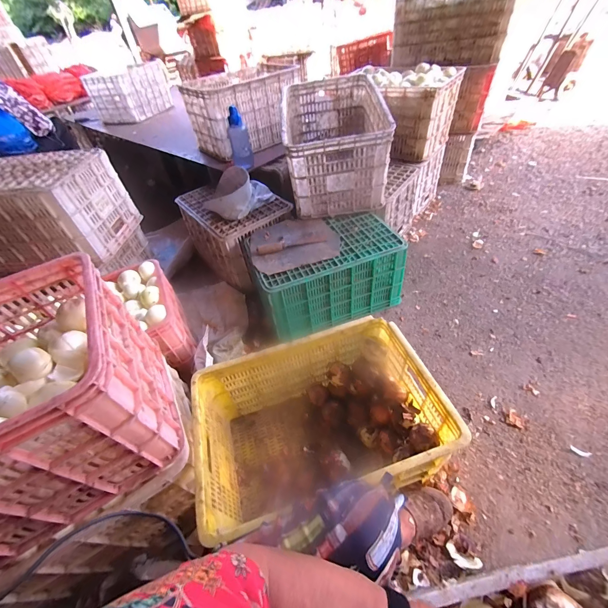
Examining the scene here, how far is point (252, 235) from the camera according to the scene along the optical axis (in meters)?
1.12

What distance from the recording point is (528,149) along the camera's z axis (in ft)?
6.83

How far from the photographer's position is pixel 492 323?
1.10 m

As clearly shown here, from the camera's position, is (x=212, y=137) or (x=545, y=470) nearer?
(x=545, y=470)

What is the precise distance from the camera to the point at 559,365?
96.1 centimetres

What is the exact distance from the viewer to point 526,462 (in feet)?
2.53

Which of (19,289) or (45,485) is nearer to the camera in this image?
(45,485)

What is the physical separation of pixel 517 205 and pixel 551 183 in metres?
0.37

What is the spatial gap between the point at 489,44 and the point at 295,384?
1.75m

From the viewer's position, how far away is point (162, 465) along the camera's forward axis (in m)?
0.55

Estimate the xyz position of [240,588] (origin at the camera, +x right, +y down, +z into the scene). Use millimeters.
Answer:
(-54, 239, 246)

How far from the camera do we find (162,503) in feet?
2.01

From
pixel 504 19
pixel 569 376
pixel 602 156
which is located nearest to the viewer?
pixel 569 376

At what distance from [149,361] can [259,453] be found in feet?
1.36

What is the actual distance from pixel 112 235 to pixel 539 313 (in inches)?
63.78

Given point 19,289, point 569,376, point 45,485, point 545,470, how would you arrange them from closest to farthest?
point 45,485
point 19,289
point 545,470
point 569,376

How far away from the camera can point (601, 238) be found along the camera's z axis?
138.3 cm

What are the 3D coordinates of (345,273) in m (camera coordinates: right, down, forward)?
(0.135, -0.100, 0.962)

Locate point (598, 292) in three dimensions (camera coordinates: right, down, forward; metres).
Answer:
(1.161, -0.047, 1.158)

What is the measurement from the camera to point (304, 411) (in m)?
0.88

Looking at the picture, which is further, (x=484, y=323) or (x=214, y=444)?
(x=484, y=323)

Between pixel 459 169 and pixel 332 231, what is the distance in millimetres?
1220

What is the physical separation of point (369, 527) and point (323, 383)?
0.58m
